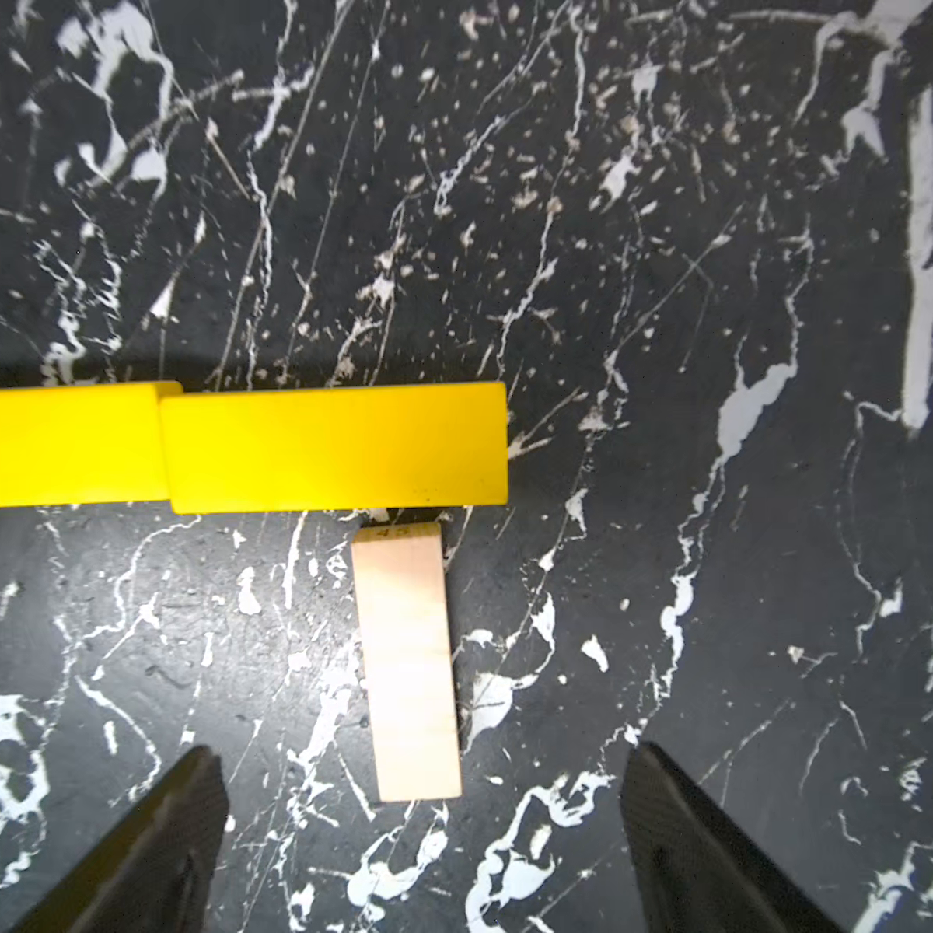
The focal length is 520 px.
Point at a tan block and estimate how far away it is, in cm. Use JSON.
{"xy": [394, 555], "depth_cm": 14.4}
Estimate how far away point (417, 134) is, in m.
0.138
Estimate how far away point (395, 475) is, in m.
0.137
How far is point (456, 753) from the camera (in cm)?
15.2
